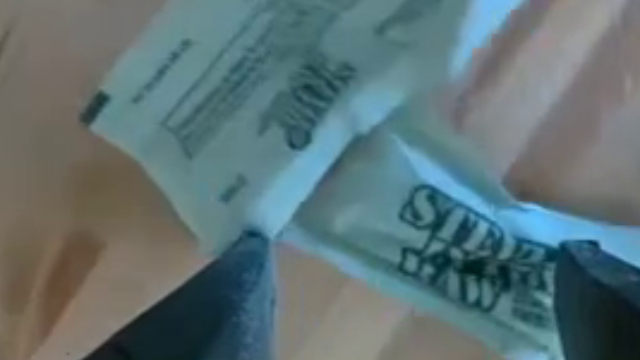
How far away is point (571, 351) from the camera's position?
3.91 inches

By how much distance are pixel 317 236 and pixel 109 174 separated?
32 millimetres

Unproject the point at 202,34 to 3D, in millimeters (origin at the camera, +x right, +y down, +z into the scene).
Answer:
(-17, -21, 110)

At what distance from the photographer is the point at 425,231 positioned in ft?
0.384

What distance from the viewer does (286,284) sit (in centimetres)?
11.9

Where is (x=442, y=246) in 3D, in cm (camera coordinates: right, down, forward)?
(1.9, 1.0, 11.8)

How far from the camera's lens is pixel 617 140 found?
0.388 ft

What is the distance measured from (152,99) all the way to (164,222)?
0.72 inches

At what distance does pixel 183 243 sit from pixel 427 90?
0.140 feet

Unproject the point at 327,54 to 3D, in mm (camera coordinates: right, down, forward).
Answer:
(1, -18, 110)

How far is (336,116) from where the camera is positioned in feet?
0.369

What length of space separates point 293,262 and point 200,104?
0.091 feet

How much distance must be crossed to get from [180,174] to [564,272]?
55 mm

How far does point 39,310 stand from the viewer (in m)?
0.118

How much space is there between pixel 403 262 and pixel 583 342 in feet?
0.103

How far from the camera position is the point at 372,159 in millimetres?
115

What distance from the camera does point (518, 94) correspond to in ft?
0.381

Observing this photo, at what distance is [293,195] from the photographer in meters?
0.115
